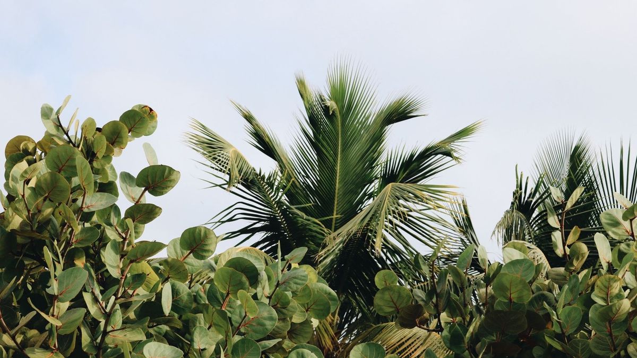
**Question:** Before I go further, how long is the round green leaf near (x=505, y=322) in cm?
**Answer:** Approximately 18 centimetres

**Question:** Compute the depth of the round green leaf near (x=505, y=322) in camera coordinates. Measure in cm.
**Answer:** Approximately 405 centimetres

